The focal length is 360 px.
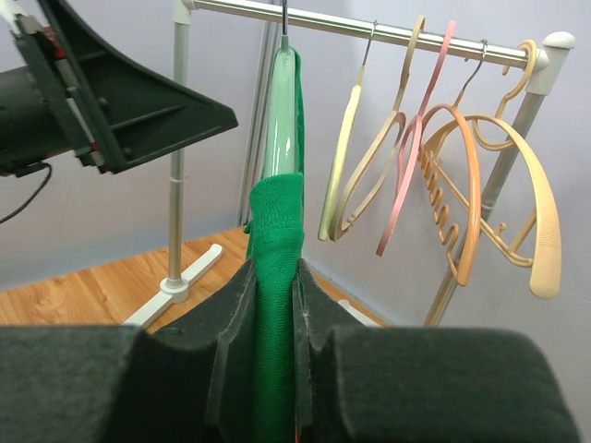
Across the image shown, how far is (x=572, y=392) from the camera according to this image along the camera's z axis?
593 mm

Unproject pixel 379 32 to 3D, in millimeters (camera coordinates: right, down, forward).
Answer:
(106, -228, 435)

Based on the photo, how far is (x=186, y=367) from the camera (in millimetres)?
46

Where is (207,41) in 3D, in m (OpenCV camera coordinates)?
(-0.188, -0.391, 0.783)

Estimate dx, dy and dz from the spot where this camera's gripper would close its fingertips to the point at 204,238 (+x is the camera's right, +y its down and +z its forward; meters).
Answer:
(-0.228, 0.032, 0.806)

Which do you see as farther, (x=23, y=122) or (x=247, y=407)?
(x=23, y=122)

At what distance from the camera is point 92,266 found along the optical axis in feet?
2.70

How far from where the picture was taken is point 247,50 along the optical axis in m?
0.86

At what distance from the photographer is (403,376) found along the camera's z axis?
3.1 centimetres

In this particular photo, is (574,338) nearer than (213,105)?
No

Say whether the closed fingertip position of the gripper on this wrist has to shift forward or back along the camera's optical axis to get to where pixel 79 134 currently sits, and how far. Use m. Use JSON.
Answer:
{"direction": "forward", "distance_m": 0.066}

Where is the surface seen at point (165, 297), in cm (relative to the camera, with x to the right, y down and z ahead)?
(-24.7, 15.2, 69.5)

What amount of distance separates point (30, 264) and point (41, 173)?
0.643 feet

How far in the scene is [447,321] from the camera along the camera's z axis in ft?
2.38

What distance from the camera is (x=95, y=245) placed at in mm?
809

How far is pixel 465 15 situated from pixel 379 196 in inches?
14.09

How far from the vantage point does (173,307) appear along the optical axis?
2.295 ft

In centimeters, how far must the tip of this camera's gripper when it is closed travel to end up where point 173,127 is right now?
12.6

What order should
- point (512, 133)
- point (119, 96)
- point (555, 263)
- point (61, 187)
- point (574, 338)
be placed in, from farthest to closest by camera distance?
point (61, 187) > point (574, 338) > point (512, 133) > point (555, 263) > point (119, 96)

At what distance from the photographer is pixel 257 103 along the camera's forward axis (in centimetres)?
94.3

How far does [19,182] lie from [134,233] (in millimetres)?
264

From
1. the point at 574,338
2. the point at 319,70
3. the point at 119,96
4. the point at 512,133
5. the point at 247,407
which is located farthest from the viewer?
the point at 319,70

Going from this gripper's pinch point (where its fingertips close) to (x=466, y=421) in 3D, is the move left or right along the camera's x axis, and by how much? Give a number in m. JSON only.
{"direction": "right", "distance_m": 0.021}

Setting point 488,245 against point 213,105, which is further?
point 488,245

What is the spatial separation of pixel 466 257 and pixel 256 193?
10.61 inches

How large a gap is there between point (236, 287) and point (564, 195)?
62.8cm

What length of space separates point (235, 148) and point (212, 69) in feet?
0.70
